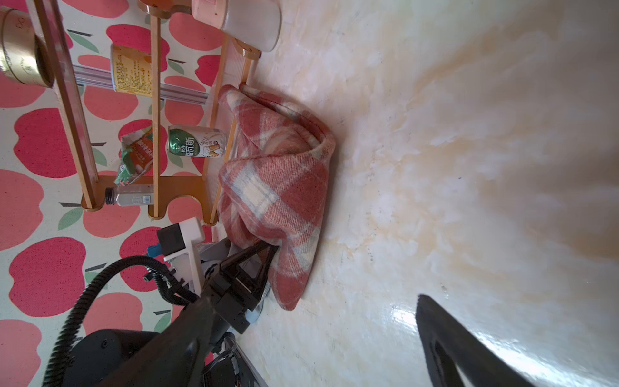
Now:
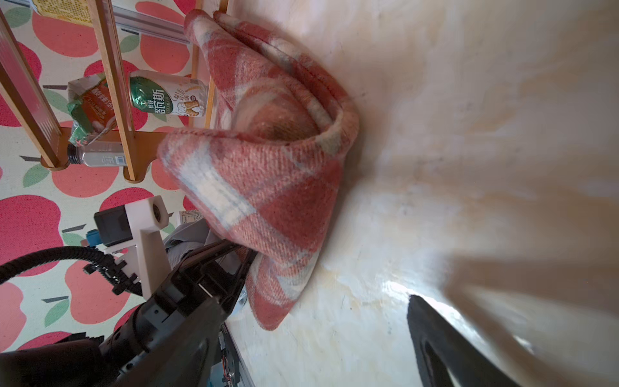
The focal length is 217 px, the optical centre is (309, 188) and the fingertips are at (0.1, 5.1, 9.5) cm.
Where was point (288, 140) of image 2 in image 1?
[295, 153]
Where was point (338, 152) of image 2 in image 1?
[321, 158]
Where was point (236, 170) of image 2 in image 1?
[268, 172]
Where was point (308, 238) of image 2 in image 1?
[310, 213]
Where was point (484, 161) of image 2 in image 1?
[399, 142]
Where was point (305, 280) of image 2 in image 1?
[312, 249]
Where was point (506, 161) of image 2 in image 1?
[406, 139]
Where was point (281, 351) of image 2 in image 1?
[298, 332]
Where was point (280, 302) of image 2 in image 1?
[296, 274]
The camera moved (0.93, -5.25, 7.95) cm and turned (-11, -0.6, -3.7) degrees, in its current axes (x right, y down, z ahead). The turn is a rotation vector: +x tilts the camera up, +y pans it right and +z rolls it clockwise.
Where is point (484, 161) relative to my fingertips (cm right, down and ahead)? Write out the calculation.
In image 1: (399, 142)
Lens distortion: small
Corrected for the turn = (399, 142) rotated by (11, 0.6, 3.7) degrees = (412, 102)
Shift in x = 412 - 484 = -72 px
Pixels from centre = 412 - 309 = 103 px
Depth = (focal length * move right - pixels from centre * move ahead) / shift = (217 * 0.93 - 103 * 7.95) / (-72) = (201.81 - 818.85) / (-72) = -617.04 / (-72) = 8.6 cm
Right of the camera = (x - centre x) * depth / focal length = (484 - 309) * 8.6 / 217 = 6.9 cm
Down from the camera = (y - centre y) * depth / focal length = (161 - 188) * 8.6 / 217 = -1.1 cm
From the fingertips = (right, down, depth) - fingertips = (6.9, -1.1, 8.6) - (0.1, 5.1, 9.5) = (6.8, -6.2, -0.9) cm
Between the fingers? no
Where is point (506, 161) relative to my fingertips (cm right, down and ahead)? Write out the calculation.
In image 1: (406, 139)
Lens distortion: small
Corrected for the turn = (406, 139) rotated by (11, 0.6, 3.7) degrees = (419, 99)
Shift in x = 419 - 506 = -87 px
Pixels from centre = 419 - 309 = 110 px
Depth = (focal length * move right - pixels from centre * move ahead) / shift = (217 * 0.93 - 110 * 7.95) / (-87) = (201.81 - 874.5) / (-87) = -672.69 / (-87) = 7.7 cm
Right of the camera = (x - centre x) * depth / focal length = (506 - 309) * 7.7 / 217 = 7.0 cm
Down from the camera = (y - centre y) * depth / focal length = (161 - 188) * 7.7 / 217 = -1.0 cm
From the fingertips = (right, down, depth) - fingertips = (7.0, -1.0, 7.7) - (0.1, 5.1, 9.5) = (6.9, -6.1, -1.8) cm
Between the fingers? no
